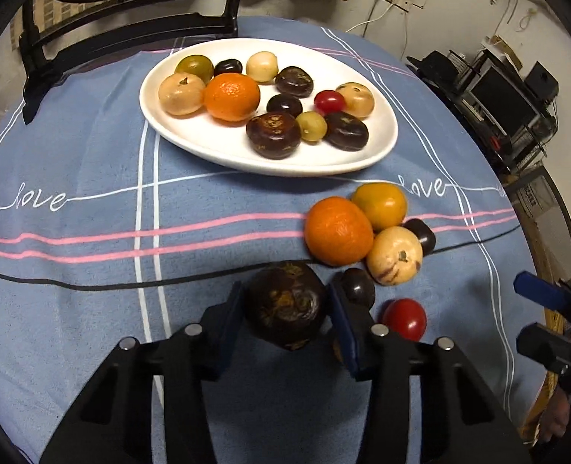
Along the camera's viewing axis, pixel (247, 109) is 16.1 centimeters out.
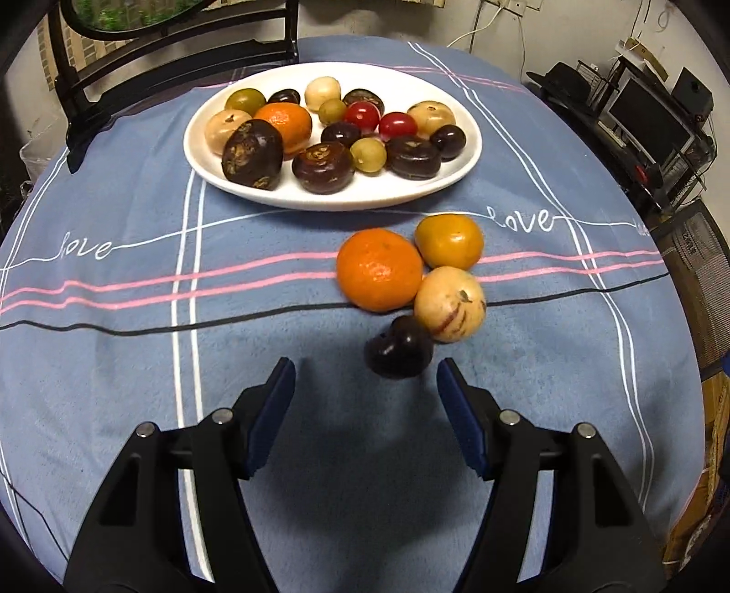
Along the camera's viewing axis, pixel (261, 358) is 13.7 centimeters out.
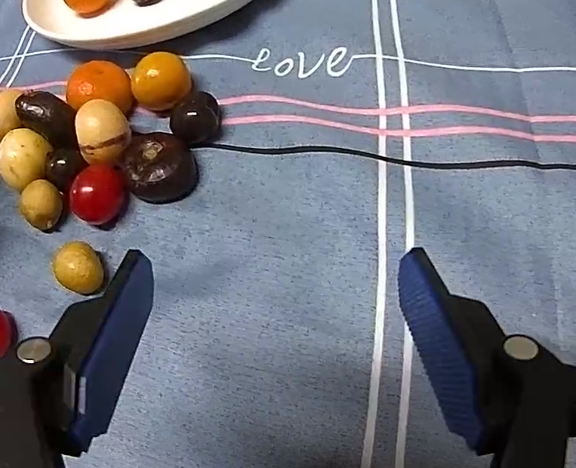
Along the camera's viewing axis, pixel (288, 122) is 25.8 centimeters out.
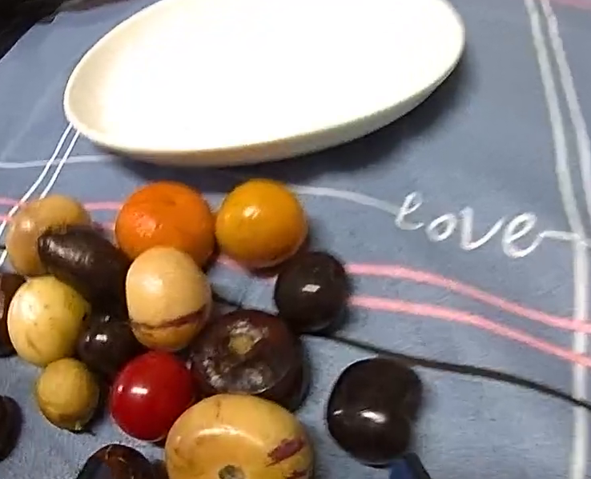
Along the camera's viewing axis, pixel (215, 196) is 24.9 centimeters out.
